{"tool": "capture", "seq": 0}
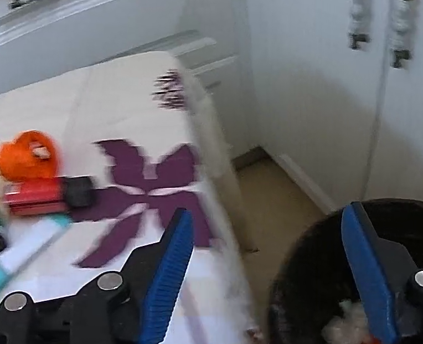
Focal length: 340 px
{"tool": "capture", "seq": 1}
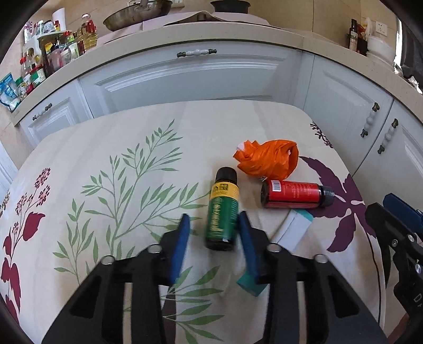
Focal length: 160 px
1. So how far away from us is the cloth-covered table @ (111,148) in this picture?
around 20cm
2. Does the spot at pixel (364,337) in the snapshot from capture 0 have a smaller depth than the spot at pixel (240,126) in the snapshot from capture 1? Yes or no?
no
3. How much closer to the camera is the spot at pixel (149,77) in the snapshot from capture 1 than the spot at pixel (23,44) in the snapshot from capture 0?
15cm
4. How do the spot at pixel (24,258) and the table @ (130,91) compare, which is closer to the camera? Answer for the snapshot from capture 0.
the spot at pixel (24,258)
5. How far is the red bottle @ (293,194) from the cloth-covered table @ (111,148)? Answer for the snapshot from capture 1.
around 24cm
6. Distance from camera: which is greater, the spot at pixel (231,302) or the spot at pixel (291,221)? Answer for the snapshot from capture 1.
the spot at pixel (291,221)
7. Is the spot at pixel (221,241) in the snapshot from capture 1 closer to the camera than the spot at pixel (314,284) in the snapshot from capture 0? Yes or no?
yes
